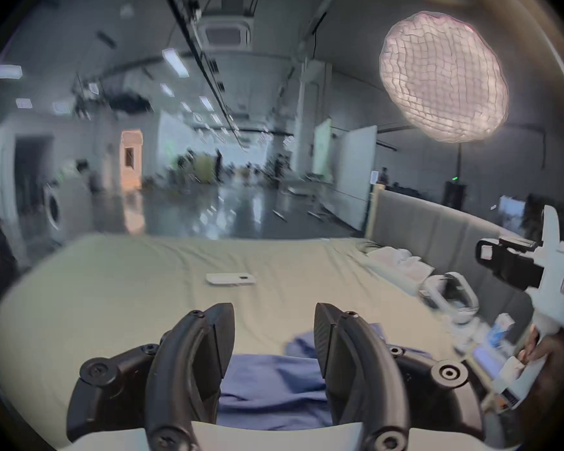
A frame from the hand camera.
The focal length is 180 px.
Operator: Is pixel x=235, y=177 in excess of 20 metres from the lens? Answer yes or no.
Robot: no
Operator: Is pixel x=330, y=221 in excess of 8.7 metres from the lens? Answer yes or no.
Robot: no
Operator: Is pixel x=235, y=357 in excess of 0.2 metres from the lens? Answer yes or no.
Robot: yes
